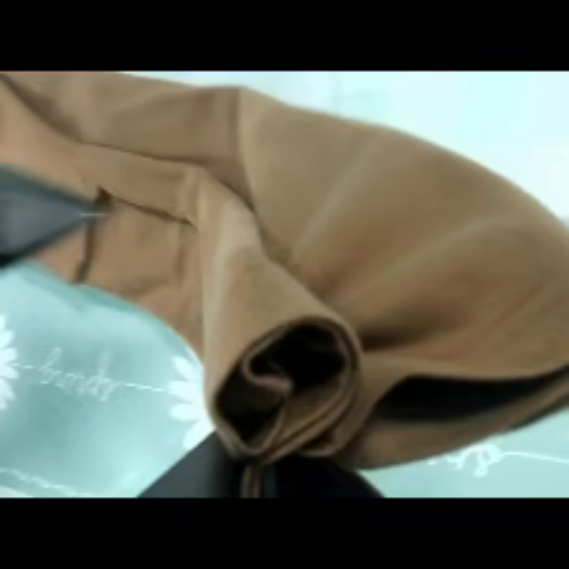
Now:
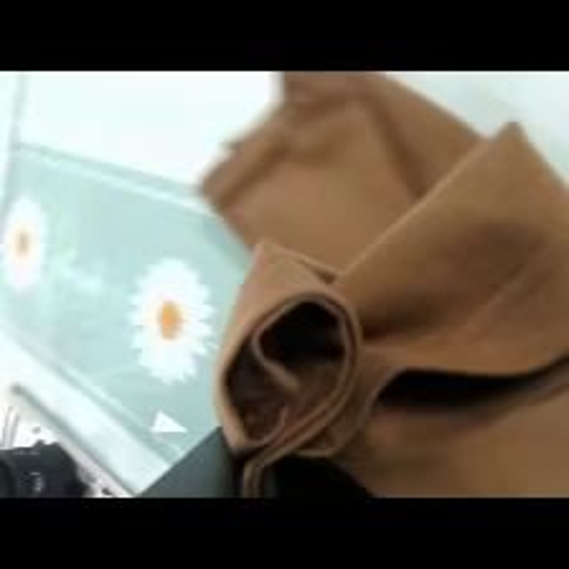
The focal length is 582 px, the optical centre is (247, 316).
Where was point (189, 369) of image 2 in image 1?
[14, 396]
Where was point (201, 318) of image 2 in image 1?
[12, 345]
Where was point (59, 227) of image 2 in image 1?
out of view
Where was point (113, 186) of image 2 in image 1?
out of view
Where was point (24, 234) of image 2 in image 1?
out of view
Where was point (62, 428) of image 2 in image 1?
out of view
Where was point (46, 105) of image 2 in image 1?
out of view
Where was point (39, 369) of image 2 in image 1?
out of view
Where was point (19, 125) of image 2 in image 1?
out of view
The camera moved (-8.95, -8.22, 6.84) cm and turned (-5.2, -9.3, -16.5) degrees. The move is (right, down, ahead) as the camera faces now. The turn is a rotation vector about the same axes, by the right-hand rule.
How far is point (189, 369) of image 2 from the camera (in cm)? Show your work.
Same point in image 1: (14, 396)
Lens distortion: small
Without the rotation = (14, 396) rotated by (5.2, 9.3, 16.5) degrees = (112, 288)
Parallax in y = 288 - 369 = -81 px
Pixels from centre = 288 - 316 = -28 px
Depth = (focal length * move down - pixels from centre * move ahead) / parallax = (582 * (-8.22) - (-28) * 6.84) / (-81) = (-4784.04 - (-191.52)) / (-81) = -4592.52 / (-81) = 56.7 cm
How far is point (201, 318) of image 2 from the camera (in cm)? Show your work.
Same point in image 1: (12, 345)
Lens distortion: small
Without the rotation = (12, 345) rotated by (5.2, 9.3, 16.5) degrees = (123, 241)
Parallax in x = 123 - 201 = -78 px
Pixels from centre = 123 - 247 = -124 px
Depth = (focal length * move right - pixels from centre * move ahead) / parallax = (582 * (-8.95) - (-124) * 6.84) / (-78) = (-5208.9 - (-848.16)) / (-78) = -4360.74 / (-78) = 55.9 cm
